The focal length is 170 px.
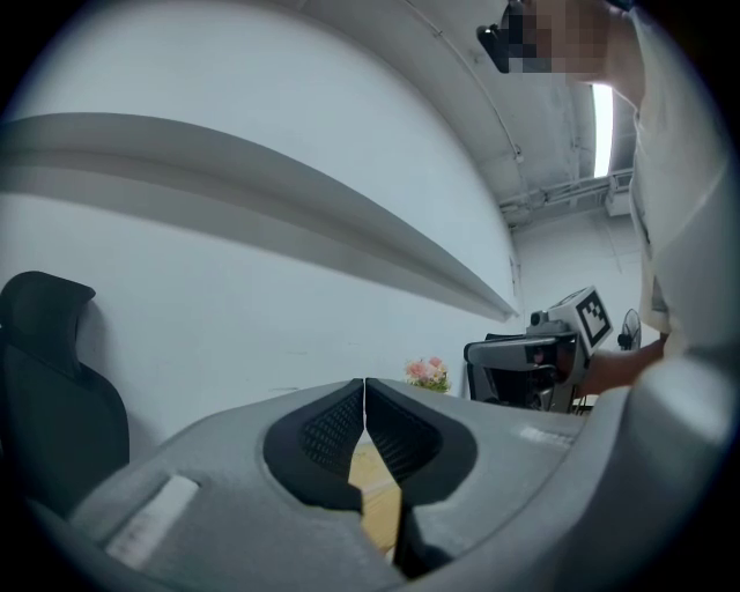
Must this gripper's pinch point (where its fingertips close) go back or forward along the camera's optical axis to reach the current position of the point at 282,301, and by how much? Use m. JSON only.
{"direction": "forward", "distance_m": 0.314}

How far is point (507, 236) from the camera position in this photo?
2416 mm

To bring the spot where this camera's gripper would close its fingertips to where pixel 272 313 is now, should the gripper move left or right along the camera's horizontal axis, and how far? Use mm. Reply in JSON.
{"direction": "left", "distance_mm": 252}

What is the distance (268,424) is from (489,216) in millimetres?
2167

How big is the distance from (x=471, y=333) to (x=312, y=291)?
1221mm

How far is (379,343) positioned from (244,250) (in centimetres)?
51.4

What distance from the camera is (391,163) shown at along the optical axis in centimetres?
51.3

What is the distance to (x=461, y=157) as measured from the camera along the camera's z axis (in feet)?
4.19

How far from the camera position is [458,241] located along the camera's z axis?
0.79m

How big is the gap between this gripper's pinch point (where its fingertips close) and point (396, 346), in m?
0.59

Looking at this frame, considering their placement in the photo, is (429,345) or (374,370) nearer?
(374,370)

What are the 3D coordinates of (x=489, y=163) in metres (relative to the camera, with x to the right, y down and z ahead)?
(1.628, -1.752, 1.755)

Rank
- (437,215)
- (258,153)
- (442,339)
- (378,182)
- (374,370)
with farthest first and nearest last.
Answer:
(442,339), (437,215), (374,370), (378,182), (258,153)

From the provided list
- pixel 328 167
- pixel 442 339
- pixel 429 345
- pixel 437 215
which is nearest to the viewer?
pixel 328 167

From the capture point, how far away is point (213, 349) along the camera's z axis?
30.7cm

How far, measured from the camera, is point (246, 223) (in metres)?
0.38

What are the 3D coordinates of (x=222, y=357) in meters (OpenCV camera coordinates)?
(-0.338, 0.150, 0.318)

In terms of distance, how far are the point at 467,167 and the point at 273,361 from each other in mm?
2064

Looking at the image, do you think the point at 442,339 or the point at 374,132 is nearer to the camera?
the point at 374,132

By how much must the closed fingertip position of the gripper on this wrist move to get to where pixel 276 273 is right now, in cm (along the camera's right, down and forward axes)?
(-24.8, -10.4, 31.1)

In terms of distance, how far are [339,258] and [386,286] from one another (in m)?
0.22

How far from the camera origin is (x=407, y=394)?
0.261ft

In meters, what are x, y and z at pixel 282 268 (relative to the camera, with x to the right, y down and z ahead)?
(-0.229, -0.064, 0.432)

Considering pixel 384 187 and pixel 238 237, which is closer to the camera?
pixel 238 237

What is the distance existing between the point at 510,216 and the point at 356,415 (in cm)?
407.0

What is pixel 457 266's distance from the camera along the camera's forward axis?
819 millimetres

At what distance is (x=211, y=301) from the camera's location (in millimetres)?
316
